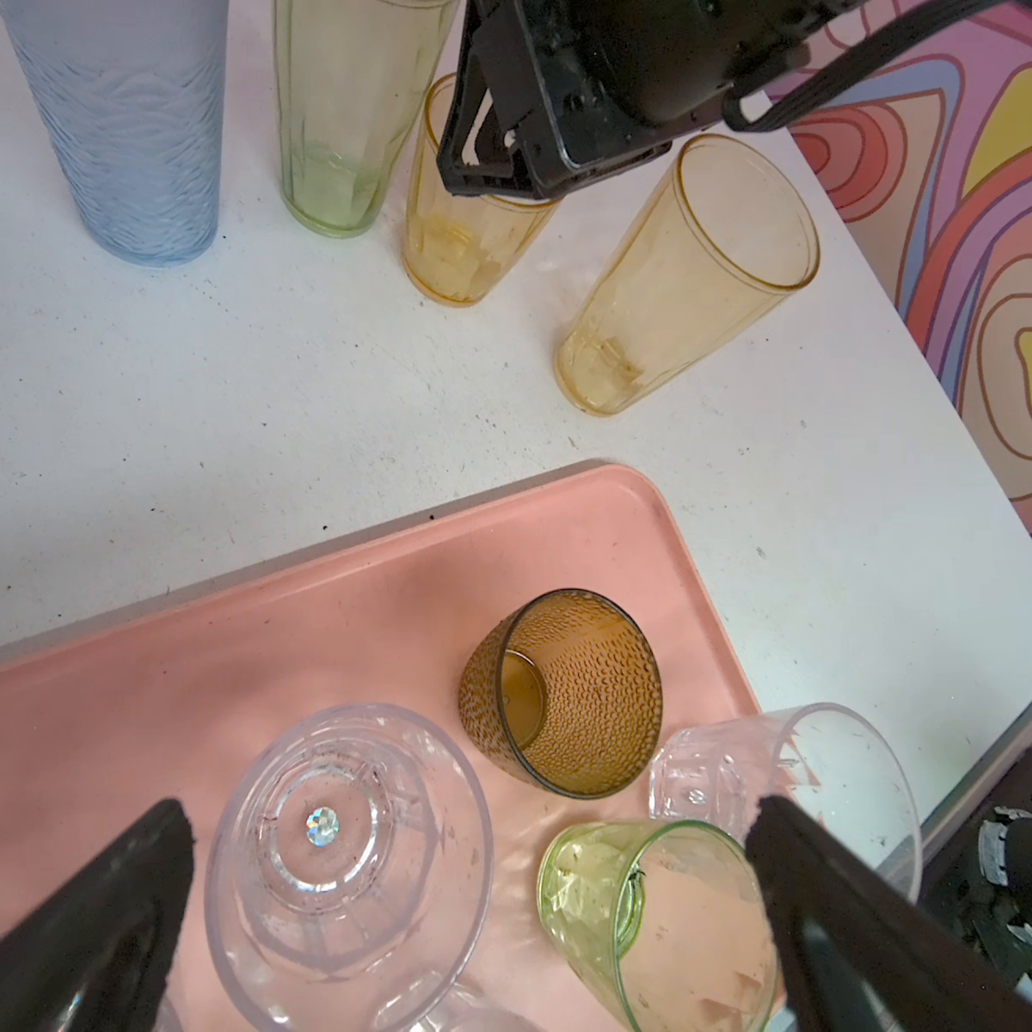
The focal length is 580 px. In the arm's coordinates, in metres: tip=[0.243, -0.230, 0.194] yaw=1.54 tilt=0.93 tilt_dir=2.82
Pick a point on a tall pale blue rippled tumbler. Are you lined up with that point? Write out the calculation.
Tall pale blue rippled tumbler: at (125, 62)
Where the gripper would land, going straight down: (312, 801)
Gap right in the picture ≈ -0.104 m
Gap up in the picture ≈ 0.228 m
Picture right, in the arm's axes = (cos(yaw), sin(yaw)) = (cos(1.54), sin(1.54)) = (0.031, 1.000)
Picture up, in the arm's axes = (-sin(yaw), cos(yaw)) = (-1.000, 0.031)
Move = gap right · picture right + gap up · picture up = -0.104 · (0.031, 1.000) + 0.228 · (-1.000, 0.031) = (-0.231, -0.097) m
New position = tip + move = (0.243, -0.230) + (-0.231, -0.097) = (0.012, -0.327) m
Distance to move = √((-0.231)² + (-0.097)²) = 0.251 m
Lined up (within 0.02 m)? 0.251 ≥ 0.02, so no
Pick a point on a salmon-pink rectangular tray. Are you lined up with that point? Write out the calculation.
Salmon-pink rectangular tray: at (39, 750)
Where the gripper would land, going straight down: (312, 801)
Gap right in the picture ≈ -0.104 m
Gap up in the picture ≈ 0.018 m
Picture right, in the arm's axes = (cos(yaw), sin(yaw)) = (cos(1.54), sin(1.54)) = (0.031, 1.000)
Picture up, in the arm's axes = (-sin(yaw), cos(yaw)) = (-1.000, 0.031)
Move = gap right · picture right + gap up · picture up = -0.104 · (0.031, 1.000) + 0.018 · (-1.000, 0.031) = (-0.021, -0.103) m
New position = tip + move = (0.243, -0.230) + (-0.021, -0.103) = (0.222, -0.333) m
Distance to move = √((-0.021)² + (-0.103)²) = 0.105 m
Lined up (within 0.02 m)? 0.105 ≥ 0.02, so no
